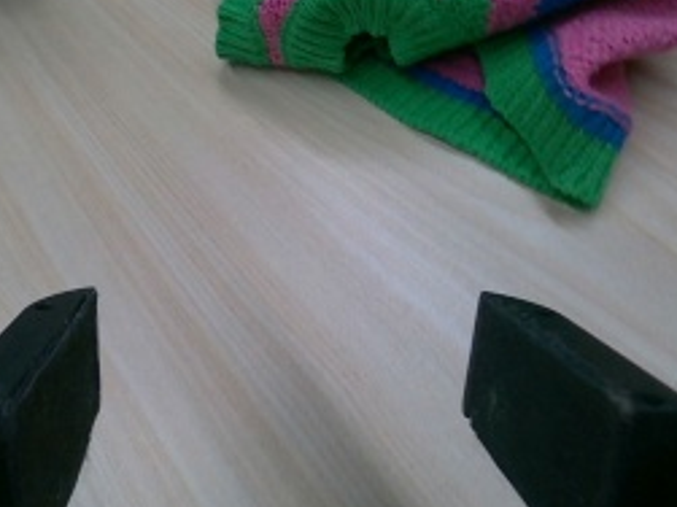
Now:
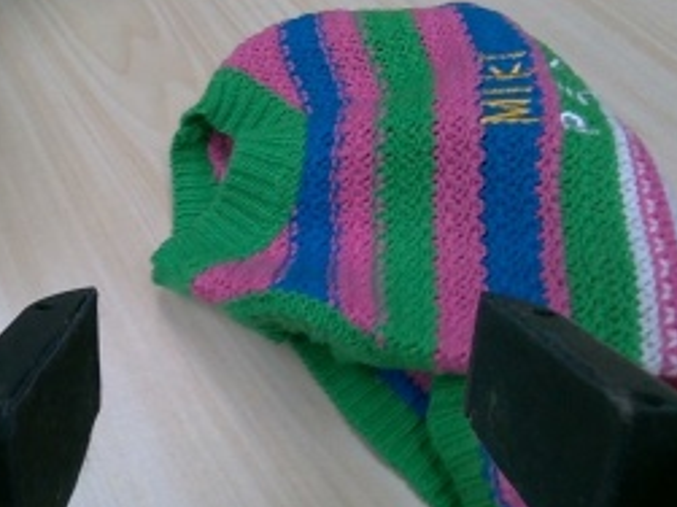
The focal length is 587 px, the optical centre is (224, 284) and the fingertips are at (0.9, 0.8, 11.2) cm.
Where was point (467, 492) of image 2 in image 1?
[534, 132]
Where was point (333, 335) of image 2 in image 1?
[395, 0]
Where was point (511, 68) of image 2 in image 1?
out of view
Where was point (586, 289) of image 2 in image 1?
out of view
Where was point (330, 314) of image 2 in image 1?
out of view
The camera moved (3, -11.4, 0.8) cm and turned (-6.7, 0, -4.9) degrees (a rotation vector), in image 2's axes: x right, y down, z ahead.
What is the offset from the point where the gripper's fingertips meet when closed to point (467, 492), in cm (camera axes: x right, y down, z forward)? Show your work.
Same point in image 1: (534, 132)
Lens distortion: small
Without the rotation = (534, 132) rotated by (6.7, 0, 4.9) degrees = (560, 85)
Parallax in y = 85 - 492 = -407 px
Pixels from centre = 85 - 284 = -199 px
Depth = (focal length * move down - pixels from centre * move ahead) / parallax = (587 * (-11.4) - (-199) * 0.8) / (-407) = (-6691.8 - (-159.2)) / (-407) = -6532.6 / (-407) = 16.1 cm
Right of the camera = (x - centre x) * depth / focal length = (467 - 224) * 16.1 / 587 = 6.7 cm
Down from the camera = (y - centre y) * depth / focal length = (492 - 284) * 16.1 / 587 = 5.7 cm
Offset = (right, down, depth) - fingertips = (6.7, 5.7, 16.1) - (0.9, 0.8, 11.2) = (5.8, 4.9, 4.9) cm
If I closed now, would that point be between the fingertips? no
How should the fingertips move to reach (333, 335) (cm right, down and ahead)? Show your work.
Same point in image 1: (395, 0)
Lens distortion: small
Without the rotation = (395, 0) rotated by (6.7, 0, 4.9) degrees = (435, -73)
Parallax in y = -73 - 335 = -408 px
Pixels from centre = -73 - 284 = -357 px
Depth = (focal length * move down - pixels from centre * move ahead) / parallax = (587 * (-11.4) - (-357) * 0.8) / (-408) = (-6691.8 - (-285.6)) / (-408) = -6406.2 / (-408) = 15.7 cm
Right of the camera = (x - centre x) * depth / focal length = (333 - 224) * 15.7 / 587 = 2.9 cm
Down from the camera = (y - centre y) * depth / focal length = (335 - 284) * 15.7 / 587 = 1.4 cm
Offset = (right, down, depth) - fingertips = (2.9, 1.4, 15.7) - (0.9, 0.8, 11.2) = (2.0, 0.6, 4.5) cm
If I closed now, would that point be between the fingertips? no
